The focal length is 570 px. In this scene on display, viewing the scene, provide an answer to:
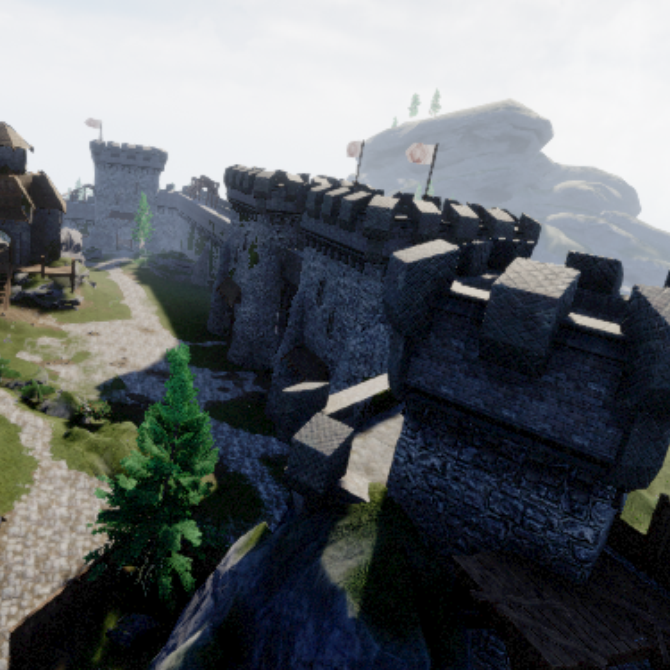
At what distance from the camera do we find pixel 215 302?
5875 centimetres

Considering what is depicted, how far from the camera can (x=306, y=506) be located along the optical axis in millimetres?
17843

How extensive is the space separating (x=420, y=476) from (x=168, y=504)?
10993 millimetres

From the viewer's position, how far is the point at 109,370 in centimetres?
4457

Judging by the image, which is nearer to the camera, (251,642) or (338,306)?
(251,642)

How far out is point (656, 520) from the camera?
1483 centimetres

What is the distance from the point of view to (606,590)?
14.0m

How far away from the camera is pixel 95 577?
20342mm

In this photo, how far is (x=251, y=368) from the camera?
170ft

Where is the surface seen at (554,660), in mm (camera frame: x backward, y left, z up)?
(-11629, -3974, -6039)

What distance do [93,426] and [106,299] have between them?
3400 centimetres

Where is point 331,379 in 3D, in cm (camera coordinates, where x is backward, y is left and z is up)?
(-3598, 46, -272)

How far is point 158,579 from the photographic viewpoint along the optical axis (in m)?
22.2

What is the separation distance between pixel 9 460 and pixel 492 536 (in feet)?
77.4

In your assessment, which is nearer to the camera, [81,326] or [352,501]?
[352,501]

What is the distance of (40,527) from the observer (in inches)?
942

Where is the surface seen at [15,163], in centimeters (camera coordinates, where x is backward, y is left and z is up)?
(-5543, 3378, 1809)

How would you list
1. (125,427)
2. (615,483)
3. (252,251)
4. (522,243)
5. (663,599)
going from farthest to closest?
(252,251), (125,427), (522,243), (663,599), (615,483)

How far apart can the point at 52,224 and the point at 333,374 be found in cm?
4034

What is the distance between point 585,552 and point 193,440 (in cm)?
1337

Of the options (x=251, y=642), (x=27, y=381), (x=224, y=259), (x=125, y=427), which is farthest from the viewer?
(x=224, y=259)

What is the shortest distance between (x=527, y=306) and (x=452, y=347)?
7.22ft

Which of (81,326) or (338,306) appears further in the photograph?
(81,326)
